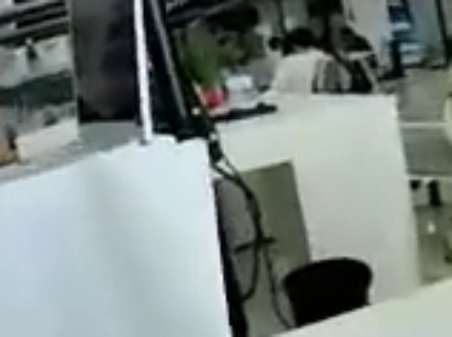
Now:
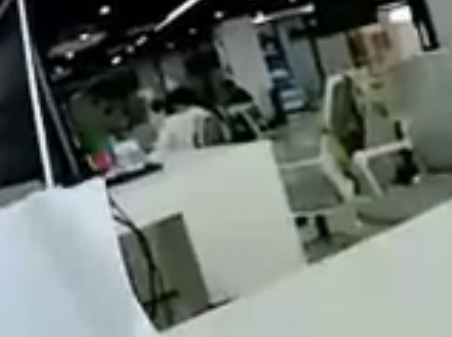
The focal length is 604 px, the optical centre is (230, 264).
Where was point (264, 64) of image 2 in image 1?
[387, 14]
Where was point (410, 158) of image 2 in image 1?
out of view
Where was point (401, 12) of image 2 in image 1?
out of view
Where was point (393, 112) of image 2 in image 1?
out of view
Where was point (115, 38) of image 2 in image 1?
out of view
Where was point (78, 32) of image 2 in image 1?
out of view
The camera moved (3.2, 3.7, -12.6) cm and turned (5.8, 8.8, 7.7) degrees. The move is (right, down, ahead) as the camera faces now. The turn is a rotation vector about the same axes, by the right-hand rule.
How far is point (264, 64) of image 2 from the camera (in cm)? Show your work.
Same point in image 1: (387, 14)
Lens distortion: too large to triangulate
Estimated depth ≈ 498.1 cm
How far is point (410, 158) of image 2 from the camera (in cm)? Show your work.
Same point in image 1: out of view, so can't triangulate
Estimated depth ≈ 245.2 cm
